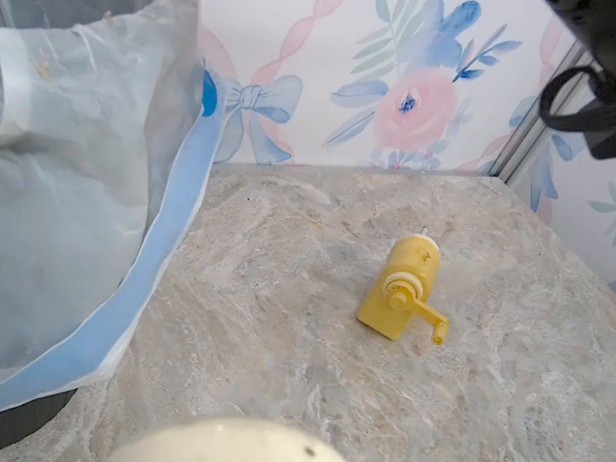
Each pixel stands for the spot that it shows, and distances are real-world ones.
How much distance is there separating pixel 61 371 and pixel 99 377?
2.2 cm

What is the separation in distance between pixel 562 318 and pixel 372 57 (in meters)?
0.39

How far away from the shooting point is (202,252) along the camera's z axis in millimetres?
514

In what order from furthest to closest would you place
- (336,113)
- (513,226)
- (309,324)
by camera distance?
(513,226)
(336,113)
(309,324)

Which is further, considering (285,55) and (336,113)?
(336,113)

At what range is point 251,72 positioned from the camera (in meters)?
0.63

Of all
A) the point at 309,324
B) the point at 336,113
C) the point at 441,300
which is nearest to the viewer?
the point at 309,324

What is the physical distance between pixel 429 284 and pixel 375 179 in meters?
0.30

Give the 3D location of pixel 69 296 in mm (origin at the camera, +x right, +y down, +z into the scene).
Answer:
(-101, 26, 196)

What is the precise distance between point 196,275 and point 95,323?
0.912 feet

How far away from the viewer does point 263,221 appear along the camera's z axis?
0.59 meters

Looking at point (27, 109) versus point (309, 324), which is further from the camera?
point (309, 324)

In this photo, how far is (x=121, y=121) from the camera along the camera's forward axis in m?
0.16

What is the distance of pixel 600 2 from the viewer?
142mm

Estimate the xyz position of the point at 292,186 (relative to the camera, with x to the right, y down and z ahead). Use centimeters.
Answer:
(-2.5, -5.3, 66.8)

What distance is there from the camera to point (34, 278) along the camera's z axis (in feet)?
0.63

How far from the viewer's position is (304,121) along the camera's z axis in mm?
708

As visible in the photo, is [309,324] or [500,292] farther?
[500,292]

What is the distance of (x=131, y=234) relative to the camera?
197mm

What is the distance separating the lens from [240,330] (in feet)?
1.49

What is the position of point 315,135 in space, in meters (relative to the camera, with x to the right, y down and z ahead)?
(0.005, -0.124, 0.733)

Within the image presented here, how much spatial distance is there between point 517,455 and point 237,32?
50.0cm

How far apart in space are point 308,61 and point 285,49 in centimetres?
3.6
